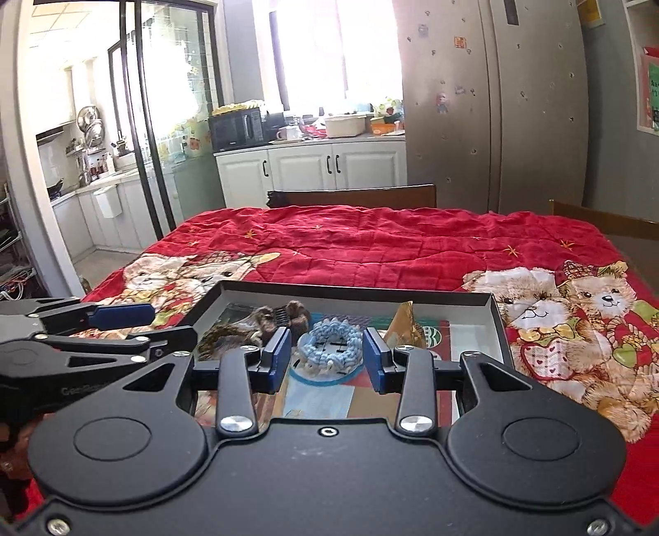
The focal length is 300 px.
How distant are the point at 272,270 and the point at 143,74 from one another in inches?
71.98

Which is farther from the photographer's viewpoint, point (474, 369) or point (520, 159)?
point (520, 159)

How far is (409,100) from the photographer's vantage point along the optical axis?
47.36 inches

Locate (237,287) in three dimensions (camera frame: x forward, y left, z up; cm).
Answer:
(37.1, 11.2, -3.5)

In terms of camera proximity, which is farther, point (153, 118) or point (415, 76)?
point (153, 118)

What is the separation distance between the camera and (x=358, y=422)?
0.06 m

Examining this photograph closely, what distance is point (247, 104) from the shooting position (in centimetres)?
192.8

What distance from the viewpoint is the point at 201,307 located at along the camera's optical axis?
33.6 centimetres

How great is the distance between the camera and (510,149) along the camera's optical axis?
1.14 meters

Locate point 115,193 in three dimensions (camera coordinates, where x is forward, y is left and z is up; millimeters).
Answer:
(2376, 2015, 626)

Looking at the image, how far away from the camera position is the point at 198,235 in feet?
2.07

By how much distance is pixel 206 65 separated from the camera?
198.4 centimetres

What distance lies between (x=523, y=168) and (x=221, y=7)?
2.53m

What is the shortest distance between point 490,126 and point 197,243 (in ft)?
4.12

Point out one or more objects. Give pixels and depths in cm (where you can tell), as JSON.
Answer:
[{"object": "shallow dark-rimmed box", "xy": [354, 295], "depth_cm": 33.0}, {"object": "golden wrapped triangle", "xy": [406, 326], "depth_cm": 25.8}, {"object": "brown crocheted ring", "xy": [221, 333]}, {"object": "light blue crocheted ring", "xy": [329, 344]}]

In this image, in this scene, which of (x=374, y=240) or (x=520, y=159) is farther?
(x=520, y=159)

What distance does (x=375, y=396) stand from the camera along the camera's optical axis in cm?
23.8

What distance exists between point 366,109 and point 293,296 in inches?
74.05
